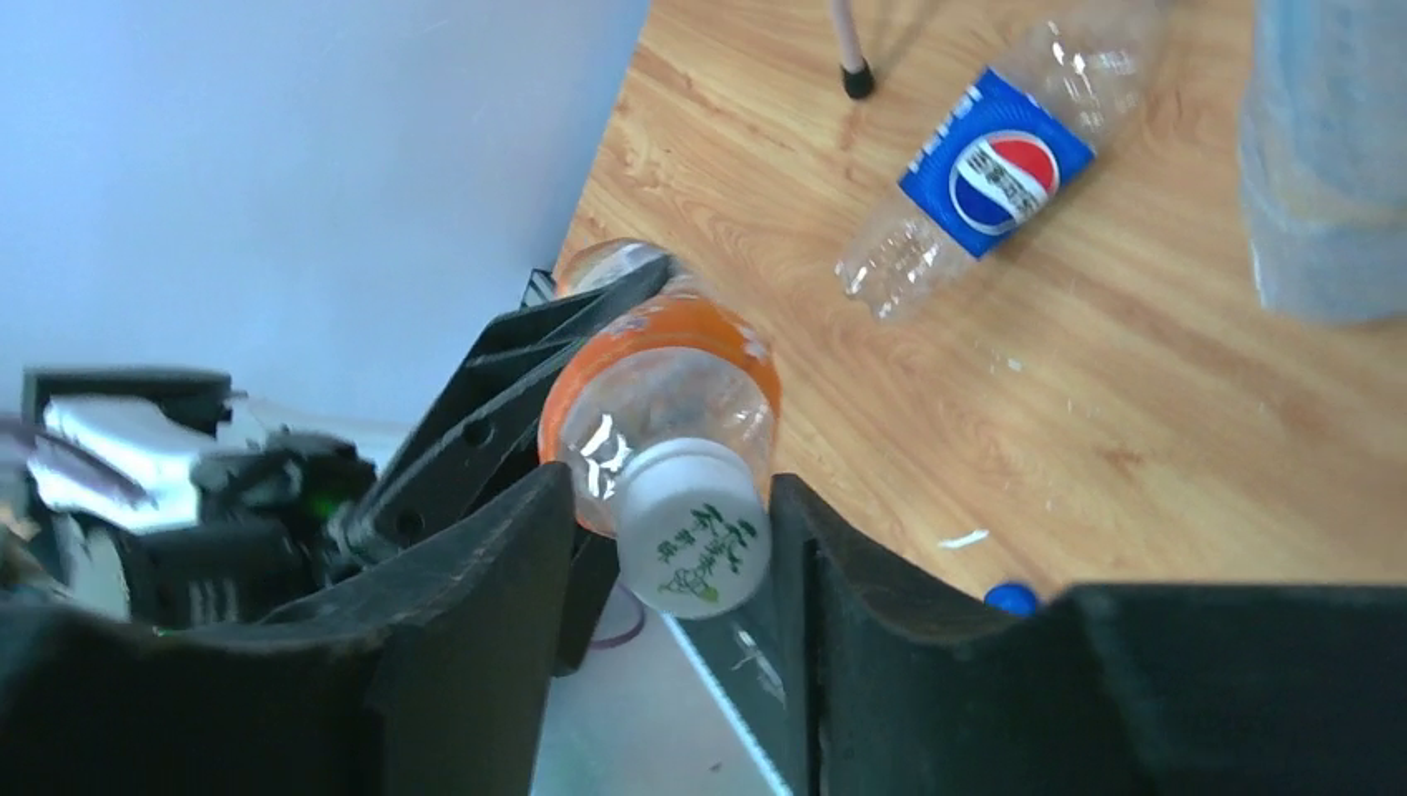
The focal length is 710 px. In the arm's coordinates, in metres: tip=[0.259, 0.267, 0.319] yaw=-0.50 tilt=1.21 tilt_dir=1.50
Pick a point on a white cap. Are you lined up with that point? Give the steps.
White cap: pixel (686, 506)
Spot straight below the gripper: (1146, 488)
Gap right in the picture ≈ 0.014 m (measured parallel to the ground, though from here the point appears left of the landing spot)
Gap up in the picture ≈ -0.005 m
Picture right, in the arm's axes = (cos(yaw), sin(yaw)) = (cos(-0.50), sin(-0.50)) = (0.878, -0.479)
Picture up, in the arm's axes = (-sin(yaw), cos(yaw)) = (0.479, 0.878)
Move = gap right · picture right + gap up · picture up = 0.014 · (0.878, -0.479) + (-0.005) · (0.479, 0.878) = (0.010, -0.011) m
New position = tip + move = (0.259, 0.267) + (0.010, -0.011) = (0.269, 0.256) m
Distance to move = √(0.010² + (-0.011)²) = 0.015 m
Lined up (within 0.02 m)? 0.015 < 0.02, so yes
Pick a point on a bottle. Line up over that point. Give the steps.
Bottle: pixel (1047, 103)
Spot straight below the gripper: (1146, 488)
Gap right in the picture ≈ -0.017 m
Gap up in the picture ≈ 0.197 m
Picture right, in the arm's axes = (cos(yaw), sin(yaw)) = (cos(-0.50), sin(-0.50)) = (0.878, -0.479)
Picture up, in the arm's axes = (-sin(yaw), cos(yaw)) = (0.479, 0.878)
Move = gap right · picture right + gap up · picture up = -0.017 · (0.878, -0.479) + 0.197 · (0.479, 0.878) = (0.079, 0.181) m
New position = tip + move = (0.259, 0.267) + (0.079, 0.181) = (0.338, 0.448) m
Distance to move = √(0.079² + 0.181²) = 0.197 m
Lined up to begin with (within 0.02 m)? 0.197 ≥ 0.02, so no
